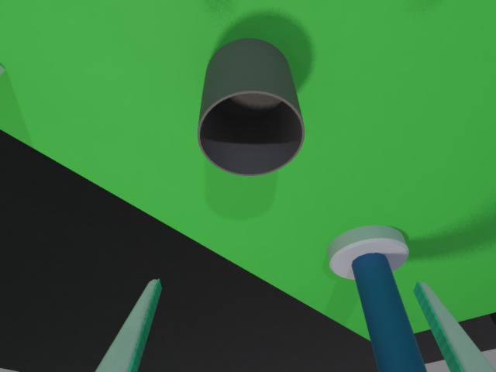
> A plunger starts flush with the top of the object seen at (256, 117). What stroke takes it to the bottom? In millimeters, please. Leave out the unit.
62
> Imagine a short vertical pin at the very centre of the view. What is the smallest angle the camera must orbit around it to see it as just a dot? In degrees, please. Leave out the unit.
47
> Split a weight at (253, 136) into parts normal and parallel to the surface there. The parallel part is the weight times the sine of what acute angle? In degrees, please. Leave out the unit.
89
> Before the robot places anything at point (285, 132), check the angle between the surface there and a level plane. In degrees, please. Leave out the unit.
90
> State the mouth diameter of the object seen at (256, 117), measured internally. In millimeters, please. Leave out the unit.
60
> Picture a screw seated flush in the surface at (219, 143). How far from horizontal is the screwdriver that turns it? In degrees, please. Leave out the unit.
0
